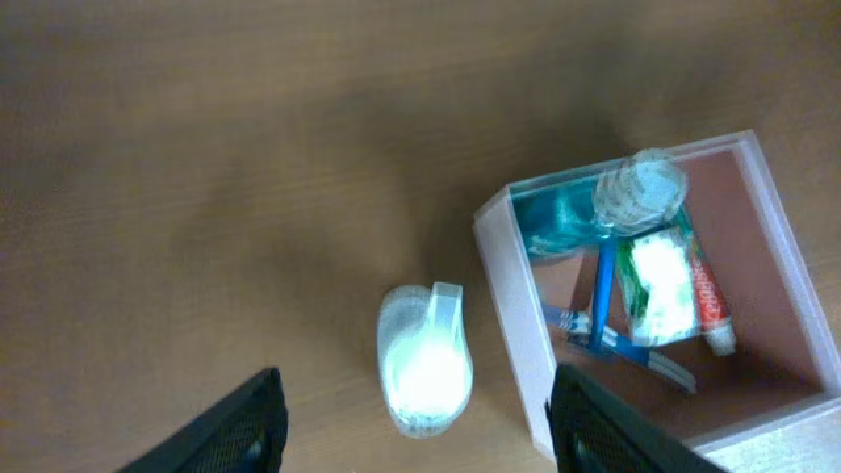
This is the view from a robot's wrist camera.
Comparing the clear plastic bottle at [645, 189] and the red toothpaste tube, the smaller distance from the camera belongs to the clear plastic bottle.
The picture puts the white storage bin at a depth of 0.32m.
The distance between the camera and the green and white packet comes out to 0.34m.
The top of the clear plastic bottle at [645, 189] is 0.18m above the work surface.
